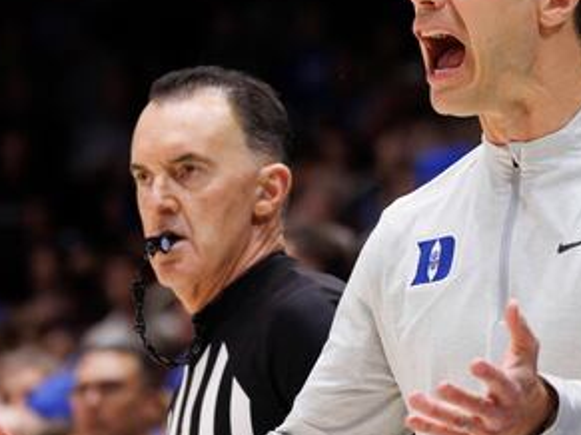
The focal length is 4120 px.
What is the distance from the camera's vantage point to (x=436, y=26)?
6.75 metres

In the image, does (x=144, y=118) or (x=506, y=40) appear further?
(x=144, y=118)

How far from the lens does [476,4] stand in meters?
6.68

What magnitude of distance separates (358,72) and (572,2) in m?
17.6

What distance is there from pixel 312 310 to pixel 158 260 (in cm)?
48

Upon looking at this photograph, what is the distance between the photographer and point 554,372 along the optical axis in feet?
20.8

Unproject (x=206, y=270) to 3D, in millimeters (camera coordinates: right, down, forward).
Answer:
(-176, 111, 8666)

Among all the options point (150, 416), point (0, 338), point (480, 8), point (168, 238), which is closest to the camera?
point (480, 8)

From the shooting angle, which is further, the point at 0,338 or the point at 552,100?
the point at 0,338

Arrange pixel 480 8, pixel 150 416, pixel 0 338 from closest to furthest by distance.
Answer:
1. pixel 480 8
2. pixel 150 416
3. pixel 0 338

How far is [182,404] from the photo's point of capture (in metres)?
8.44

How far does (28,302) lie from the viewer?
23088 millimetres

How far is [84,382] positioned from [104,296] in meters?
8.89

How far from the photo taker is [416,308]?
22.1 ft

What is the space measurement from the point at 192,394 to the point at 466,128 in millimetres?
11270

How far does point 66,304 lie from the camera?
21.5 m

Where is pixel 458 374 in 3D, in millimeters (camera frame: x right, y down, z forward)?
(266, 249, 6533)

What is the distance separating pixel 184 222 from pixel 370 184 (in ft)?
37.5

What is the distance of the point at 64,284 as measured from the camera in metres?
22.3

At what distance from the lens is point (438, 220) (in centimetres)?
695

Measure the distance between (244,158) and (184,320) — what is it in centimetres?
786

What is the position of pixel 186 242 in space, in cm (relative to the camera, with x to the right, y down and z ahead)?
(-22, 5, 863)
